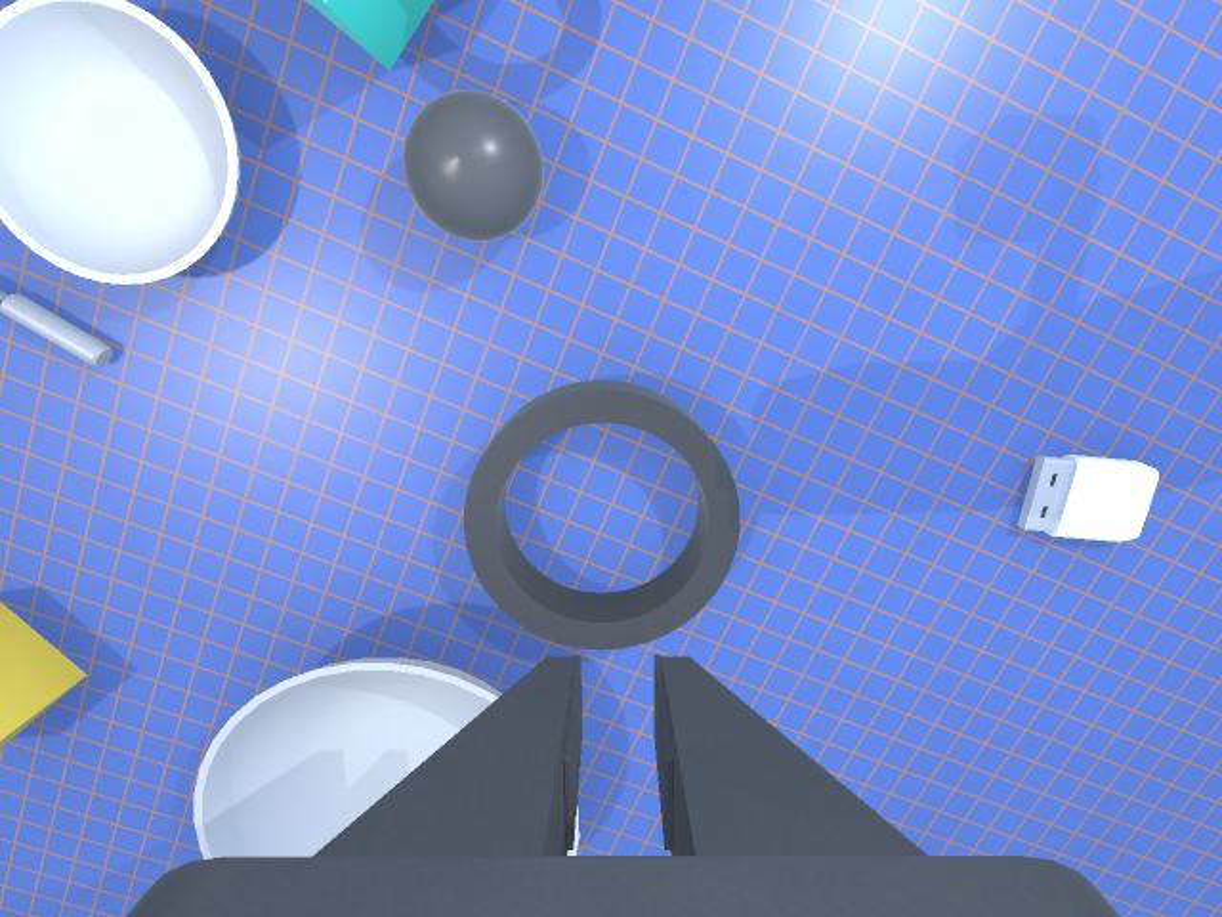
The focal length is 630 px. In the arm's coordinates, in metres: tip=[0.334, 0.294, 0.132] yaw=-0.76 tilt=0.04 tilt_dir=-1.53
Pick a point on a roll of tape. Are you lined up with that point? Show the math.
Roll of tape: pixel (602, 610)
Where the gripper would land: (607, 493)
Error right in the picture ~ -0.002 m
Error up in the picture ~ -0.042 m
Picture right, in the arm's axes = (cos(yaw), sin(yaw)) = (cos(-0.76), sin(-0.76)) = (0.725, -0.689)
Picture up, in the arm's axes = (-sin(yaw), cos(yaw)) = (0.689, 0.725)
Move = error right * picture right + error up * picture up = -0.002 * (0.725, -0.689) + (-0.042) * (0.689, 0.725) = (-0.030, -0.029) m
Goal = tip + move = (0.334, 0.294) + (-0.030, -0.029) = (0.304, 0.265) m
Length of the move = sqrt((-0.030)**2 + (-0.029)**2) = 0.042 m
Lined up (within 0.02 m)? 0.042 >= 0.02, so no
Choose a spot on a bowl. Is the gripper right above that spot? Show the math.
Bowl: pixel (327, 751)
Where the gripper would land: (607, 493)
Error right in the picture ~ -0.120 m
Error up in the picture ~ -0.113 m
Picture right, in the arm's axes = (cos(yaw), sin(yaw)) = (cos(-0.76), sin(-0.76)) = (0.725, -0.689)
Picture up, in the arm's axes = (-sin(yaw), cos(yaw)) = (0.689, 0.725)
Move = error right * picture right + error up * picture up = -0.120 * (0.725, -0.689) + (-0.113) * (0.689, 0.725) = (-0.165, 0.001) m
Goal = tip + move = (0.334, 0.294) + (-0.165, 0.001) = (0.169, 0.295) m
Length of the move = sqrt((-0.165)**2 + 0.001**2) = 0.165 m
Lined up (within 0.02 m)? 0.165 >= 0.02, so no
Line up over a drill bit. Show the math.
Drill bit: pixel (54, 329)
Where the gripper would land: (607, 493)
Error right in the picture ~ -0.191 m
Error up in the picture ~ 0.065 m
Picture right, in the arm's axes = (cos(yaw), sin(yaw)) = (cos(-0.76), sin(-0.76)) = (0.725, -0.689)
Picture up, in the arm's axes = (-sin(yaw), cos(yaw)) = (0.689, 0.725)
Move = error right * picture right + error up * picture up = -0.191 * (0.725, -0.689) + 0.065 * (0.689, 0.725) = (-0.094, 0.179) m
Goal = tip + move = (0.334, 0.294) + (-0.094, 0.179) = (0.240, 0.473) m
Length of the move = sqrt((-0.094)**2 + 0.179**2) = 0.202 m
Already lined up (within 0.02 m)? 0.202 >= 0.02, so no
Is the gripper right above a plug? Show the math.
Plug: pixel (1089, 497)
Where the gripper would land: (607, 493)
Error right in the picture ~ 0.184 m
Error up in the picture ~ 0.000 m
Picture right, in the arm's axes = (cos(yaw), sin(yaw)) = (cos(-0.76), sin(-0.76)) = (0.725, -0.689)
Picture up, in the arm's axes = (-sin(yaw), cos(yaw)) = (0.689, 0.725)
Move = error right * picture right + error up * picture up = 0.184 * (0.725, -0.689) + 0.000 * (0.689, 0.725) = (0.133, -0.127) m
Goal = tip + move = (0.334, 0.294) + (0.133, -0.127) = (0.467, 0.167) m
Length of the move = sqrt(0.133**2 + (-0.127)**2) = 0.184 m
Lined up (within 0.02 m)? 0.184 >= 0.02, so no
